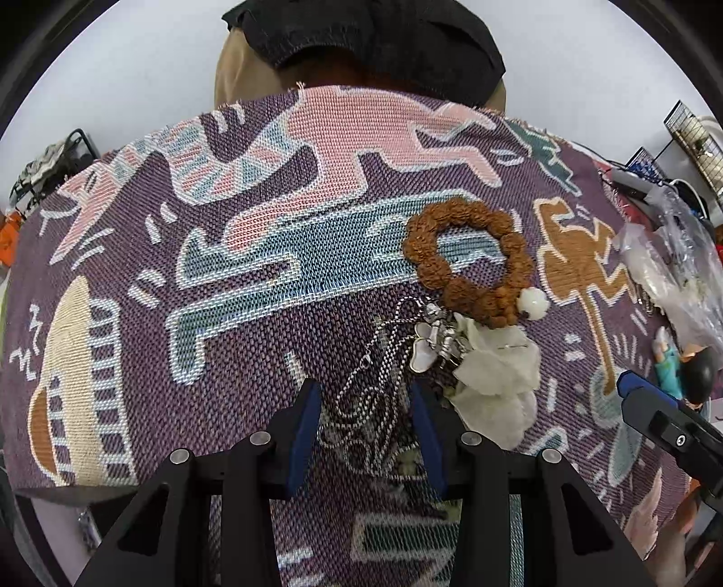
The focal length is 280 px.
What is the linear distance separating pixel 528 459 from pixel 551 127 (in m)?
1.062

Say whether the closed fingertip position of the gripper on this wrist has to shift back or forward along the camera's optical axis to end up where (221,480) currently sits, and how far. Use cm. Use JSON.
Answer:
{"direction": "back", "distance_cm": 6.9}

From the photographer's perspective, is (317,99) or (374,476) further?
(317,99)

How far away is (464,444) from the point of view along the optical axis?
72 millimetres

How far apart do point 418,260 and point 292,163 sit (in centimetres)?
12.2

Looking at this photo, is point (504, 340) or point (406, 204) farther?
point (406, 204)

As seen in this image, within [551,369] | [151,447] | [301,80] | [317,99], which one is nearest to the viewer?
[151,447]

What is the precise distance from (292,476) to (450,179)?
0.222 meters

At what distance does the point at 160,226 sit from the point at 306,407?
0.164 metres

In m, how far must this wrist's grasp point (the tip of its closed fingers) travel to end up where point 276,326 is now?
0.054

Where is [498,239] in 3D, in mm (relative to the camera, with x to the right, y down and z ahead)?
(97, -54, 179)

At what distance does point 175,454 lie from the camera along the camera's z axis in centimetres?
6.3

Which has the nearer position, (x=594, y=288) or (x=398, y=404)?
(x=398, y=404)

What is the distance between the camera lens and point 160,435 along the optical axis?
0.108m

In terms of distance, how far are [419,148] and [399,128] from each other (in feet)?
0.093

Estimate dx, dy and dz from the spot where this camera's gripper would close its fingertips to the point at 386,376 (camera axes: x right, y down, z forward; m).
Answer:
(0.011, -0.003, 0.006)

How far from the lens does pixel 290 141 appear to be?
184mm

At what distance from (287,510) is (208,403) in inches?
2.61

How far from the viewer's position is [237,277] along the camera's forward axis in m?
0.145

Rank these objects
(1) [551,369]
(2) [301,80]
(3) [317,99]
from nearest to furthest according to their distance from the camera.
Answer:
(1) [551,369]
(3) [317,99]
(2) [301,80]

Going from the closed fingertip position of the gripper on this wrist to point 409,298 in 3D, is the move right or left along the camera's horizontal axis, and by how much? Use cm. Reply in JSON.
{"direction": "right", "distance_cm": 2.6}

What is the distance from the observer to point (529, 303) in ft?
0.438

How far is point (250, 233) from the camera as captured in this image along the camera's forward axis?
6.14 inches

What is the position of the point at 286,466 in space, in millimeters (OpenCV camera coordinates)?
(-22, 43, 68)

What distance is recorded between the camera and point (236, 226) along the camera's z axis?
15.7 centimetres

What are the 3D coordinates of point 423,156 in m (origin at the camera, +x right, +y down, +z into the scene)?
(0.050, -0.134, 0.205)

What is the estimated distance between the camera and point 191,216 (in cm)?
15.6
